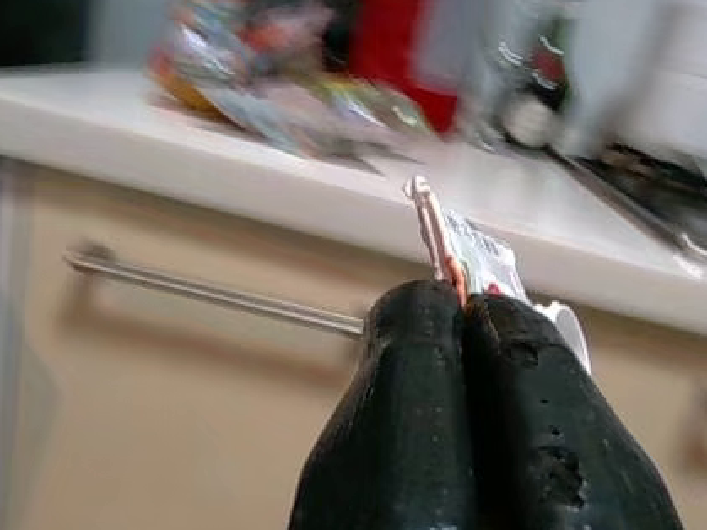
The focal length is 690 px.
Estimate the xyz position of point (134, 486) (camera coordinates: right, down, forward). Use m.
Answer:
(-0.155, 0.158, 0.497)

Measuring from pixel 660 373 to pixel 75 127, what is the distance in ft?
1.310

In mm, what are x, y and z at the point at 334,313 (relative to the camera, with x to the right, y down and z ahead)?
(-11, 31, 440)

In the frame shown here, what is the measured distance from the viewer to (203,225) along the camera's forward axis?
1.399ft

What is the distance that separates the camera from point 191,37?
1.536 feet

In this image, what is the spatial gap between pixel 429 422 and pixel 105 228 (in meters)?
0.404

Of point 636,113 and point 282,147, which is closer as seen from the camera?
point 282,147

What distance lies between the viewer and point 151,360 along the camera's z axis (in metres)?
0.461

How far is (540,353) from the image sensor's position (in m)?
0.072

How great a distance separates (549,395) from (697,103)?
29.59 inches

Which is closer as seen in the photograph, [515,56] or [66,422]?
[66,422]

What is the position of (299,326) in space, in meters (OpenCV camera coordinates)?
(-0.034, 0.040, 0.444)

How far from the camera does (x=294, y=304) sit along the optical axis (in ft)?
1.431

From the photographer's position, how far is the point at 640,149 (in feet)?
2.496

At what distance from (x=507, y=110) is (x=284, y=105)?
1.482 ft

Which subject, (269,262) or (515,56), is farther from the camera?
(515,56)

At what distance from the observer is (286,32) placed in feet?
1.516

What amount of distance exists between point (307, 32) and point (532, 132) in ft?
1.464

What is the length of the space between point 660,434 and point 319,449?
0.457m

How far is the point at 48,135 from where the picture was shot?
40.6 centimetres

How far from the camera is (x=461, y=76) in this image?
29.87 inches
